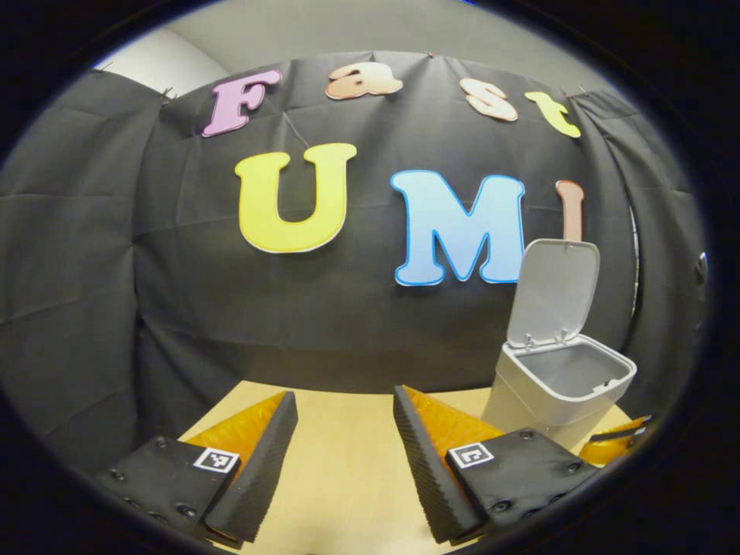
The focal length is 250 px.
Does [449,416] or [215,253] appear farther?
[215,253]

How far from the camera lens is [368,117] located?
541mm

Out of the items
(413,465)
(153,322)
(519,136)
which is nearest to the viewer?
(413,465)

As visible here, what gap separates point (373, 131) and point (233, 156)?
411 millimetres

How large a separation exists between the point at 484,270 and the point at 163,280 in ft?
3.176

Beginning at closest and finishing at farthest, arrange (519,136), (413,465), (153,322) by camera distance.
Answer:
(413,465) → (519,136) → (153,322)

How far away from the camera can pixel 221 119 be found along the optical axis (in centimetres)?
54.4

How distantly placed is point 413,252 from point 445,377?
0.399m

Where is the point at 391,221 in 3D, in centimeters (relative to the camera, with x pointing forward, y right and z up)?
(57.5, 5.4, 15.1)

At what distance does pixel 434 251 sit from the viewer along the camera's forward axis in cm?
57.1

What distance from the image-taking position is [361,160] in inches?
22.06

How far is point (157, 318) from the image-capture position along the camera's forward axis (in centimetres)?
62.6

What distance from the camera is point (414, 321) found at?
0.600 m

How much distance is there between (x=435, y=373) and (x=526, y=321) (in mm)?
345

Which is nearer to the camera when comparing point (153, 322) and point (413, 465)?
point (413, 465)

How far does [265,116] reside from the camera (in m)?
0.546

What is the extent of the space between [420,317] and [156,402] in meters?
1.057

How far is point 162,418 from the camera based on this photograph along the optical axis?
562mm

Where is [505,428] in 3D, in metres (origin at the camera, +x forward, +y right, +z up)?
(0.290, 0.237, -0.278)

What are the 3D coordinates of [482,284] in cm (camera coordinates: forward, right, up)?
(56.9, 28.2, -1.7)

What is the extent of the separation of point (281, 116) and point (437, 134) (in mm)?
448

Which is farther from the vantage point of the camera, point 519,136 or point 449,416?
point 519,136

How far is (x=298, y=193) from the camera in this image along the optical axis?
57.2 cm
